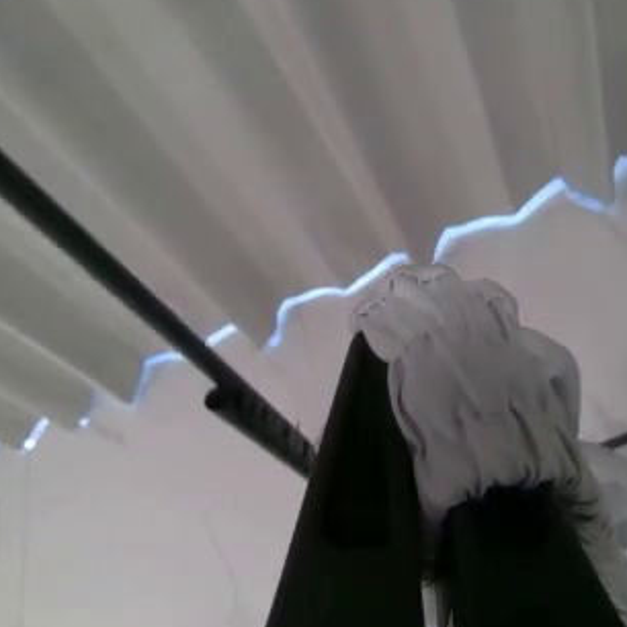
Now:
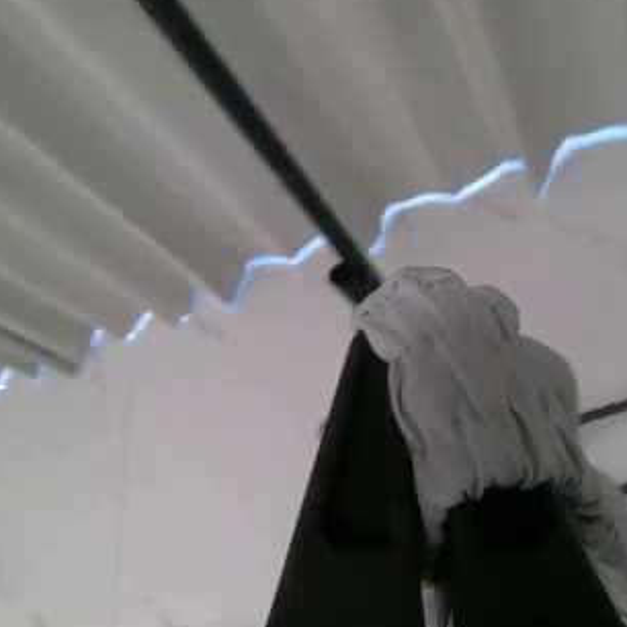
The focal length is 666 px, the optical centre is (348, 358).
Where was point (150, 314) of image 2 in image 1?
[46, 421]
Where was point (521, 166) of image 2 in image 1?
[406, 258]
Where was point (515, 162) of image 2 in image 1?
[400, 255]
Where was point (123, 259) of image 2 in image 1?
[14, 368]
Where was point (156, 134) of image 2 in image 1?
[41, 245]
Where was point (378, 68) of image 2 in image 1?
[259, 175]
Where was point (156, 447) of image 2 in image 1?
[56, 564]
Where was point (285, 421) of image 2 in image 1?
[192, 524]
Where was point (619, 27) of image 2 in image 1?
[479, 132]
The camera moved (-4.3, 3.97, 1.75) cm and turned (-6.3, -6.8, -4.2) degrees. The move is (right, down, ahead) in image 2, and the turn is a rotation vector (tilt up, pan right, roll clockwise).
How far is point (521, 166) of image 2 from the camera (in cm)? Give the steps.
Same point in image 1: (406, 258)
Lens distortion: small
Corrected for the turn = (406, 258) rotated by (6.3, 6.8, 4.2) degrees = (499, 187)
Shift in x = 499 - 521 = -22 px
Pixels from centre = 499 - 348 = 151 px
Depth = (focal length * move right - pixels from centre * move ahead) / shift = (666 * (-4.3) - 151 * 1.75) / (-22) = (-2863.8 - 264.25) / (-22) = -3128.05 / (-22) = 142.2 cm
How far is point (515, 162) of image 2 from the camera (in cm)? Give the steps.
Same point in image 1: (400, 255)
Lens distortion: small
Corrected for the turn = (400, 255) rotated by (6.3, 6.8, 4.2) degrees = (493, 183)
Shift in x = 493 - 515 = -22 px
Pixels from centre = 493 - 348 = 145 px
Depth = (focal length * move right - pixels from centre * move ahead) / shift = (666 * (-4.3) - 145 * 1.75) / (-22) = (-2863.8 - 253.75) / (-22) = -3117.55 / (-22) = 141.7 cm
